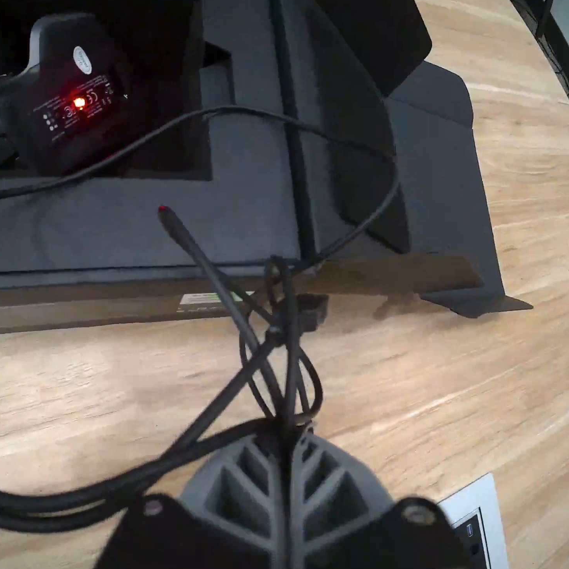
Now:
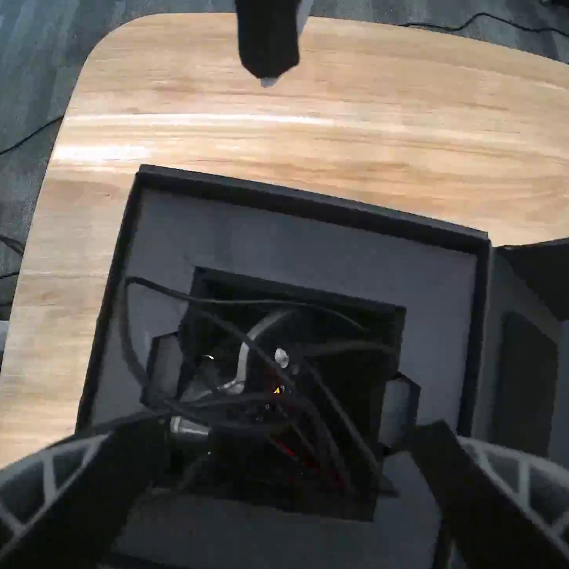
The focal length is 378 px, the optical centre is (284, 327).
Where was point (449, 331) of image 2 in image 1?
[249, 9]
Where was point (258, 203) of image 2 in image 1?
out of view
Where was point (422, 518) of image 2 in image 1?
[270, 174]
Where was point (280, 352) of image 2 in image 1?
[78, 52]
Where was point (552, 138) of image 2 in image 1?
out of view
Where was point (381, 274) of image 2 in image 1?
out of view
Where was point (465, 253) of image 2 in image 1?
out of view
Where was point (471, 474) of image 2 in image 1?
on the gripper
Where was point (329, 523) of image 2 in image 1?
[162, 186]
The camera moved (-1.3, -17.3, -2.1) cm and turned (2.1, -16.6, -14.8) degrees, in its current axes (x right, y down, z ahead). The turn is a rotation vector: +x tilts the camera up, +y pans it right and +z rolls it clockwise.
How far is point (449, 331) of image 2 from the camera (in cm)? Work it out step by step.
Match in image 1: (249, 9)
Lens distortion: too large to triangulate
Depth ~ 21.8 cm
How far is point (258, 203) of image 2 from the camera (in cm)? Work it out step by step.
Match in image 1: out of view, so can't triangulate
Depth ~ 21.4 cm
